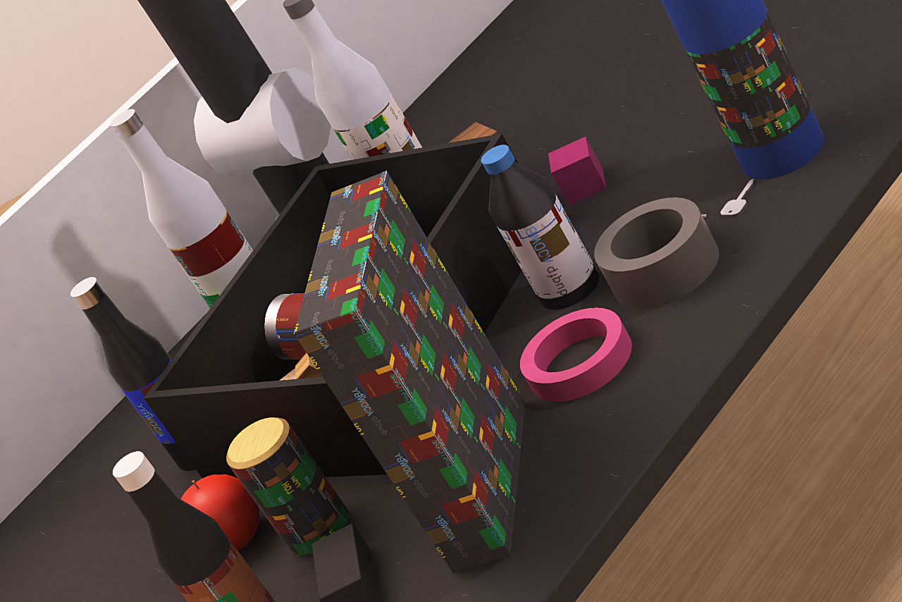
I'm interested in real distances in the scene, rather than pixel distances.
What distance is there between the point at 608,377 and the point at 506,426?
0.110m

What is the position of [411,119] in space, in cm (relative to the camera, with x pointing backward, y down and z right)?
(-241.1, -23.1, -5.1)

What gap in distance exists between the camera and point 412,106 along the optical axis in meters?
2.440

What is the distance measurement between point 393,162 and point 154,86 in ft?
1.072

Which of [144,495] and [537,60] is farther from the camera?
[537,60]

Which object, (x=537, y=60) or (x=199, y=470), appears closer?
(x=199, y=470)

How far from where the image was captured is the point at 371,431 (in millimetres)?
1555

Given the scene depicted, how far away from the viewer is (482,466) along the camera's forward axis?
1629 mm

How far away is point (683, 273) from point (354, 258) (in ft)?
1.266

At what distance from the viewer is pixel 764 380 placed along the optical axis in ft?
8.958

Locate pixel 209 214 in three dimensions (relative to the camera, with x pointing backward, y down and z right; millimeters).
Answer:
(-2051, -94, -262)

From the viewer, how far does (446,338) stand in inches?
65.09

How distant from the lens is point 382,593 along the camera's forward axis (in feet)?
5.462

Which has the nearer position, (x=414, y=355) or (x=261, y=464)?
(x=414, y=355)

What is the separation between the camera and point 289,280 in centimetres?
207.1

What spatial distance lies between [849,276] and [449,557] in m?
1.365

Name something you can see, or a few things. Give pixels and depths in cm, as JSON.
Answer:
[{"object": "can", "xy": [286, 483], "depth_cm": 171.5}]

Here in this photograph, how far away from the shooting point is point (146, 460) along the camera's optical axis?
1.570 metres
